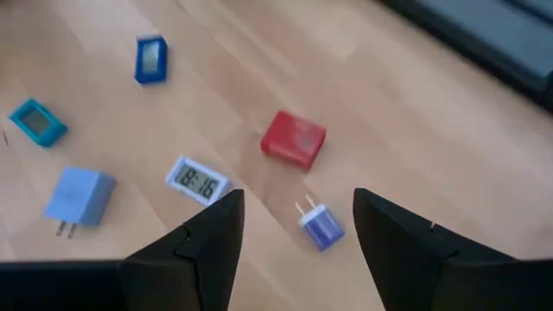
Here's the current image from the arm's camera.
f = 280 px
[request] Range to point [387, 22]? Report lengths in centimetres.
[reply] 36.0 cm
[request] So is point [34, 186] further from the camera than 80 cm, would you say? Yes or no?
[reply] no
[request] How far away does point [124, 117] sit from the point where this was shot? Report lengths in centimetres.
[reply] 34.6 cm
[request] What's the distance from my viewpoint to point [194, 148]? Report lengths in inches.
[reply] 12.7 in
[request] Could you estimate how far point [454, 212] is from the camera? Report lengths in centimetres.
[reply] 27.1 cm
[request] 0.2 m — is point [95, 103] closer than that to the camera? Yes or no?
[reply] no
